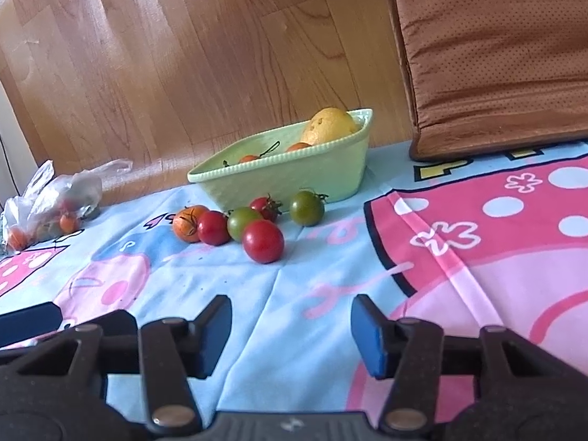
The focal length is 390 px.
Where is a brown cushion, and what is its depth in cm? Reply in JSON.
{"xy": [536, 40], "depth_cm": 36.9}
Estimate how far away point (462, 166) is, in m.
0.321
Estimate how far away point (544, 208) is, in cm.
21.1
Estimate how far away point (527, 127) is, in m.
0.331
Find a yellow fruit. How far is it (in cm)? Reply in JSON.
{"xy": [329, 125], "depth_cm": 39.6}
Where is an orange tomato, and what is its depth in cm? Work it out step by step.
Location: (188, 222)
Edges: (183, 240), (192, 206)
Apparent size = sqrt((192 - 183)**2 + (240 - 206)**2) = 35 px
True size ~ 3.1 cm
Distance = focal length * true size / apparent size = 390 * 3.1 / 35 = 34.5 cm
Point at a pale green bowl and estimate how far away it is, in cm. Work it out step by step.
Location: (294, 175)
Edges: (202, 187), (367, 150)
Apparent size = sqrt((367 - 202)**2 + (187 - 150)**2) = 169 px
True size ~ 14.9 cm
Distance = focal length * true size / apparent size = 390 * 14.9 / 169 = 34.4 cm
